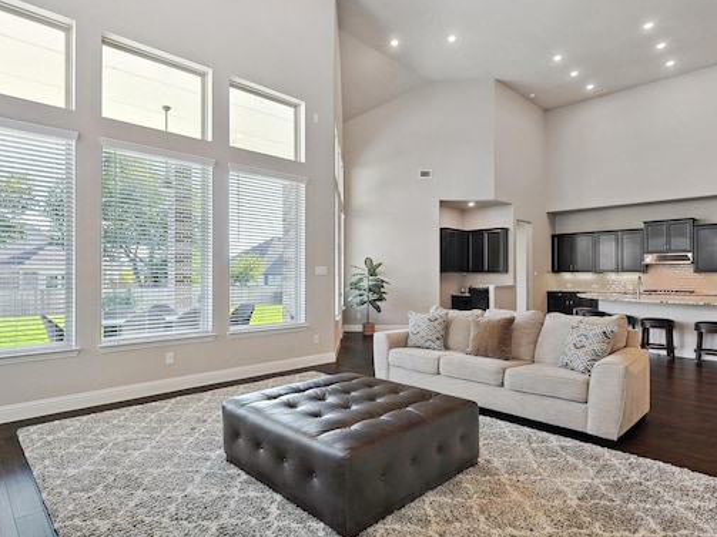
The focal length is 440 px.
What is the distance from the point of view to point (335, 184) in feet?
21.7

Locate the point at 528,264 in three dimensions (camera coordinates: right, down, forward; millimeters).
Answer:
(3913, -94, 10371)

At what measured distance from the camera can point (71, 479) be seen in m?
2.56

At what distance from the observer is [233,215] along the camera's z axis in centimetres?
516

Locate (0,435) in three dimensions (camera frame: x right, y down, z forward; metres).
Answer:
(-2.76, 1.29, 3.27)

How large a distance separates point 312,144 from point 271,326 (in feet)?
8.23

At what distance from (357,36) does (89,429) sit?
715 centimetres

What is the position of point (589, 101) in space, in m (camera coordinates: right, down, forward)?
(5.31, -3.84, 10.42)

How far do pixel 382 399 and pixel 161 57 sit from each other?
13.9ft

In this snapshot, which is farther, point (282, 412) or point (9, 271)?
point (9, 271)

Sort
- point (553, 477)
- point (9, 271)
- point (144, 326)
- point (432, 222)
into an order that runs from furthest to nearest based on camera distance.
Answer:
1. point (432, 222)
2. point (144, 326)
3. point (9, 271)
4. point (553, 477)

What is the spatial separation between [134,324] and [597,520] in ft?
13.5

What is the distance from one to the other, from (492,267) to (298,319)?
18.1 feet

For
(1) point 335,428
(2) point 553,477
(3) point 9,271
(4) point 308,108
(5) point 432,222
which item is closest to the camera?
(1) point 335,428

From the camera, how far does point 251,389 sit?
15.0 feet

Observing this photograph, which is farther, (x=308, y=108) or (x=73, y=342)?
(x=308, y=108)

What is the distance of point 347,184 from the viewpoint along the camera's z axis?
10.2 m

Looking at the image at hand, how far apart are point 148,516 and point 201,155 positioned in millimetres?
3721

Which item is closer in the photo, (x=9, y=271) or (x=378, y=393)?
(x=378, y=393)

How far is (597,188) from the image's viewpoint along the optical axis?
10.2m

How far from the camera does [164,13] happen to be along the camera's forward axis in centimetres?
454

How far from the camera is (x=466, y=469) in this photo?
2.75m

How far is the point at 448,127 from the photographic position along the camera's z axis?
9.38 meters
